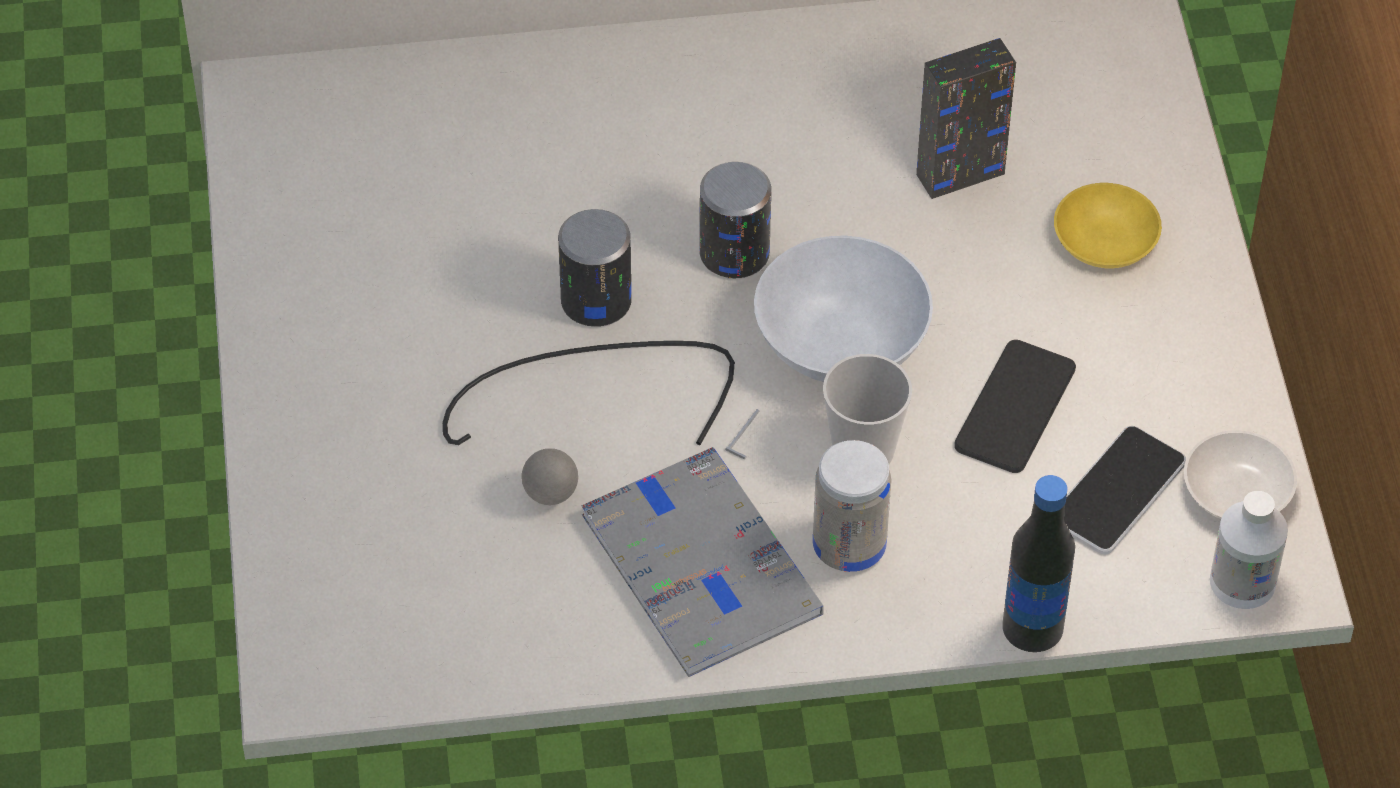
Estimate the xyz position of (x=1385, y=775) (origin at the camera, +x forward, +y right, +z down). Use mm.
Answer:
(4213, 776, 432)

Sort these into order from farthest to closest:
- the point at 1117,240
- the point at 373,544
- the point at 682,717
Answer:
the point at 682,717 > the point at 1117,240 > the point at 373,544

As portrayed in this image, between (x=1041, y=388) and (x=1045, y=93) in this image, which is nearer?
(x=1041, y=388)

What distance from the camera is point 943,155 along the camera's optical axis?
12.872ft

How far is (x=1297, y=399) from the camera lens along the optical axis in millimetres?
4452

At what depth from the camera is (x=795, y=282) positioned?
152.14 inches

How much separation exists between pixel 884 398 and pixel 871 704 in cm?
89.0

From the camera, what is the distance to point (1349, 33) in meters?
4.05

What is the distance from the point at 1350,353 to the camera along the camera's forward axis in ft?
13.72

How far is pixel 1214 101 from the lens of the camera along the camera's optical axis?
5.16 meters

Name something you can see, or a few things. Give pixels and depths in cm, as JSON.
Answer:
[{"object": "ball", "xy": [549, 476], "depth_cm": 368.7}, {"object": "bowl", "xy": [1107, 225], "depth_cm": 394.8}]

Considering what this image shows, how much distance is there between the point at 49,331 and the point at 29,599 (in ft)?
1.40

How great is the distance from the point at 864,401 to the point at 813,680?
31.8 centimetres

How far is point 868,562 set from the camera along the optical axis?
3668 millimetres

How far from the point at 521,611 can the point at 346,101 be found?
702mm

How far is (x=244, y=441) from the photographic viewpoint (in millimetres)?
3776

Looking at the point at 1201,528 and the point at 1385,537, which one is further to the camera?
the point at 1385,537

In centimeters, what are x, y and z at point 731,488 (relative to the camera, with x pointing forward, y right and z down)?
(372.2, 3.2, 9.4)
